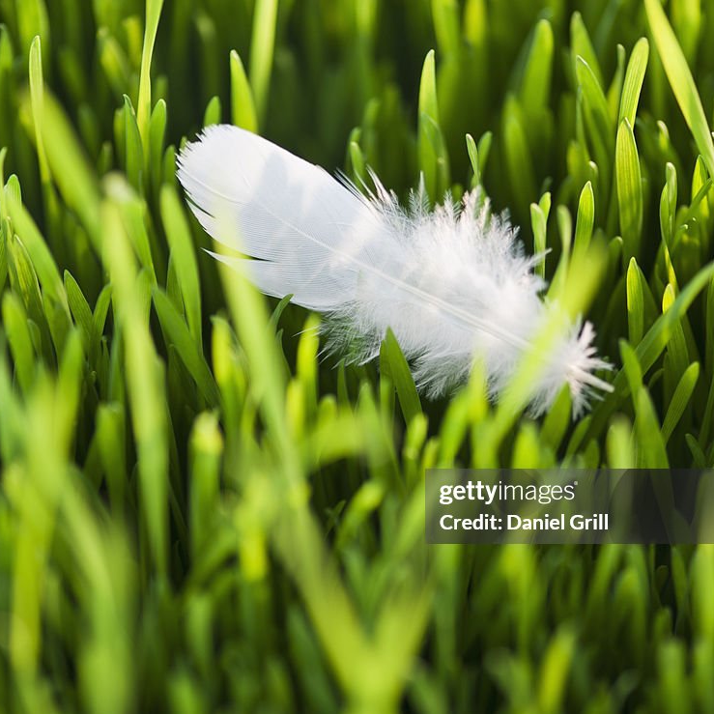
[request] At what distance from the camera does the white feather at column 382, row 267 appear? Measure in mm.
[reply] 230 mm
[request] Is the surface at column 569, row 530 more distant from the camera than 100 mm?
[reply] yes
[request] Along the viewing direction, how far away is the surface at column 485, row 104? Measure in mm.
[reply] 255 mm
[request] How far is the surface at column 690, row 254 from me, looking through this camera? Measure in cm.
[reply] 22.6 cm
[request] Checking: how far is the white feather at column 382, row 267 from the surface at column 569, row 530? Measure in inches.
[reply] 2.4 in
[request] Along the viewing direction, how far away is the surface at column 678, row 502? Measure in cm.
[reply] 20.8 cm
